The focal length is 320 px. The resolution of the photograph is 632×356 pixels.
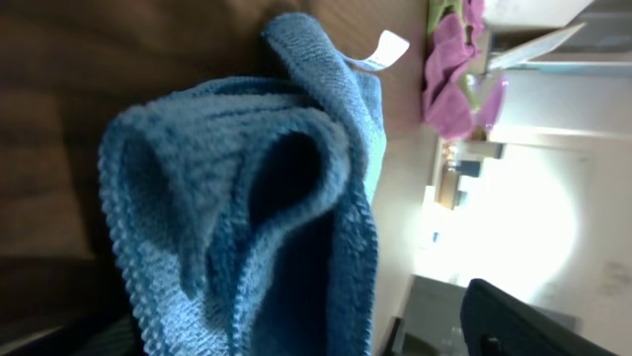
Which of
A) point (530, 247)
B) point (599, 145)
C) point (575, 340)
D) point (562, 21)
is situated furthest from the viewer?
point (530, 247)

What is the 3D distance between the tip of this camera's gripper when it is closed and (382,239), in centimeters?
32.8

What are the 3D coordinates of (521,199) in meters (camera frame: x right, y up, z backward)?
(1.892, -0.196, -2.962)

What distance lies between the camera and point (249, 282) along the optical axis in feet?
0.215

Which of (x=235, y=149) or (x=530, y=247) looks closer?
(x=235, y=149)

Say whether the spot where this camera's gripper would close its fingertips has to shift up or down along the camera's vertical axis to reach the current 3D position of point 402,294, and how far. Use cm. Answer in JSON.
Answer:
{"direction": "down", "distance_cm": 24.8}

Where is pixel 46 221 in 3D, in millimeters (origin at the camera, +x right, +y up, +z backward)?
(-55, -9, -64)

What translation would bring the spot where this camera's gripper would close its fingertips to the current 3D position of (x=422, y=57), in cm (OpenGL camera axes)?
(15.5, 21.2, -37.9)

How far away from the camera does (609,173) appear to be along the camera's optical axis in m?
2.667

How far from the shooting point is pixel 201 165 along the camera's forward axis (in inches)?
2.40

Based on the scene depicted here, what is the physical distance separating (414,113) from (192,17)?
0.444 metres

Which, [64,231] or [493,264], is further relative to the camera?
[493,264]

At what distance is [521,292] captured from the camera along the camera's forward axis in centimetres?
304.2

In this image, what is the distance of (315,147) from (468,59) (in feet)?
1.983

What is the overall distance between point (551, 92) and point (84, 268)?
345.9 centimetres

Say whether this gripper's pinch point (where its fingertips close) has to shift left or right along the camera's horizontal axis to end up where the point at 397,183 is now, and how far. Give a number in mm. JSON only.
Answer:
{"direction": "right", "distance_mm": 111}

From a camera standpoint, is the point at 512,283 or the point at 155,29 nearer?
the point at 155,29

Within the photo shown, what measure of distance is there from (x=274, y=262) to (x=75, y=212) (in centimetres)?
4.4

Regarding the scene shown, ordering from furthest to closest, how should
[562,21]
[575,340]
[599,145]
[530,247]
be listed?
[530,247] → [599,145] → [562,21] → [575,340]

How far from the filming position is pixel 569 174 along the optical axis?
278.7 cm

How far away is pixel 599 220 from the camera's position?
2730 millimetres

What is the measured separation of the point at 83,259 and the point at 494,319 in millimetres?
98

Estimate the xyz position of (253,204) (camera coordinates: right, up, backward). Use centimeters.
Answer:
(-1.4, -0.5, -6.7)

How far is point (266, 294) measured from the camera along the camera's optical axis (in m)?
0.070

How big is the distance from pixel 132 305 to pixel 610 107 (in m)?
3.565

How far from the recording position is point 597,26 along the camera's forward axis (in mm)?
1425

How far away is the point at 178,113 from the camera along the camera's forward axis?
0.063m
